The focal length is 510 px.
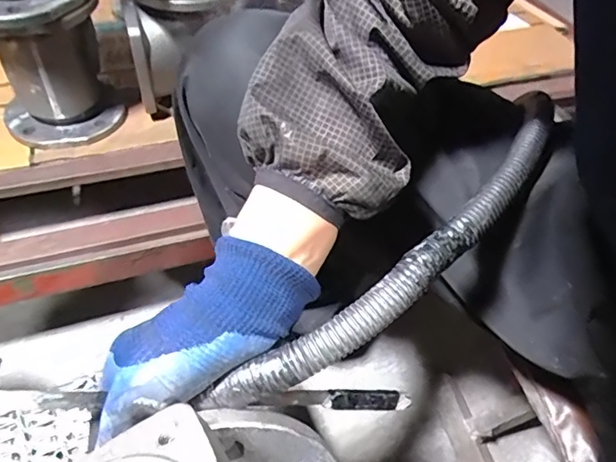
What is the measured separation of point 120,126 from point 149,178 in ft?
0.313

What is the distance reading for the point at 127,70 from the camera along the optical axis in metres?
0.990

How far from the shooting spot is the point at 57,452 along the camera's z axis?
1.346 ft

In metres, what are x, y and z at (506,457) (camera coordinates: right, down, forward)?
(0.239, 0.273, 0.619)

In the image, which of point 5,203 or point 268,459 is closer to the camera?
point 268,459

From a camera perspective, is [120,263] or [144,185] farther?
[144,185]

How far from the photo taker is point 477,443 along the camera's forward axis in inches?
23.40

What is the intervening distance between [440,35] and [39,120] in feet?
2.337

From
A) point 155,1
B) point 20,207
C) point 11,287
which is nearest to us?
point 11,287

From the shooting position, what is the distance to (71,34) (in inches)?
27.19

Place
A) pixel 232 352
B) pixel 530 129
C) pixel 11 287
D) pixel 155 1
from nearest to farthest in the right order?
pixel 232 352 → pixel 530 129 → pixel 11 287 → pixel 155 1

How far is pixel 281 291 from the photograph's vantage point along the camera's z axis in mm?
274

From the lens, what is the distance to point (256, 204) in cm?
28.8

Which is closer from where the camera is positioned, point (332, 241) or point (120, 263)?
point (332, 241)

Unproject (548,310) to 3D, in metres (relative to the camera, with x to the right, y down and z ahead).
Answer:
(0.164, 0.054, 0.349)

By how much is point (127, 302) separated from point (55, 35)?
0.376 metres

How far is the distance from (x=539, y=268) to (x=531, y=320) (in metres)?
0.039

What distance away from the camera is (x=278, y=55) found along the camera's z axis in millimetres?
284

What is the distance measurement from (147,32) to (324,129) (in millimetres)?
569

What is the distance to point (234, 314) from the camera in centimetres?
26.1

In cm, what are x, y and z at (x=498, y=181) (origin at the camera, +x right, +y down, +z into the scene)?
(11.6, -3.0, 31.2)

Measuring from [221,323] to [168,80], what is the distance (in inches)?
26.65

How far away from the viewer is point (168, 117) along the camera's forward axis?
0.846 metres
